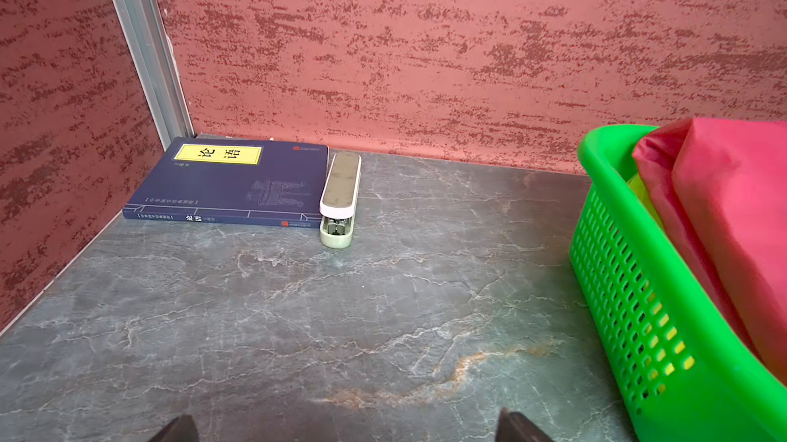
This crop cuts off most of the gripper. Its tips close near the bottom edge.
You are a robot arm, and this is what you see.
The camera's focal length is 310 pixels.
To be in line with the dark blue book at [232, 183], the fingertips should slide 120 millimetres to the left.
To aim the arm at the pale stapler at [339, 192], jog it 7 millimetres to the left and 9 millimetres up.
The approach depth from the fingertips to the dark blue book at [232, 183] is about 258 millimetres.
